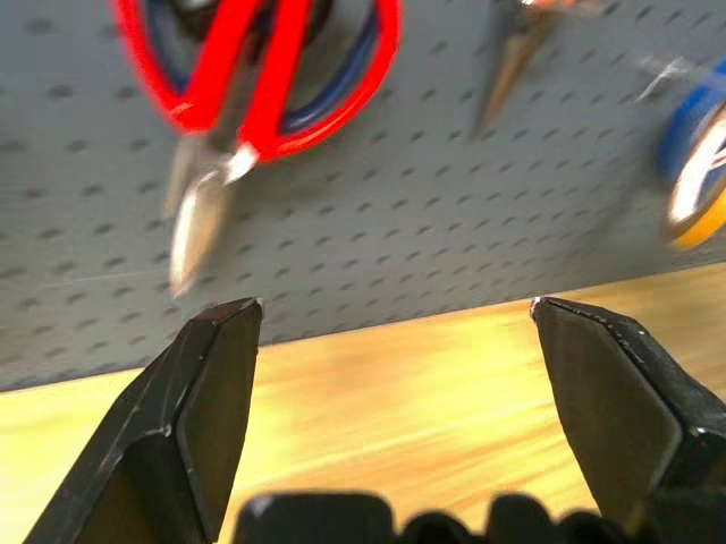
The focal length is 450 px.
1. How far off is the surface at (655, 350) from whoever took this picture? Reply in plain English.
Relative to the camera, the surface at (655, 350) sits at a depth of 0.072 m.
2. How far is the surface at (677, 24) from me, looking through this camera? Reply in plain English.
Measured from the camera, the surface at (677, 24) is 0.256 m away.
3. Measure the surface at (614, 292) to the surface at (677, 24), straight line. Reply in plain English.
The actual distance between the surface at (614, 292) and the surface at (677, 24) is close to 0.257 m.
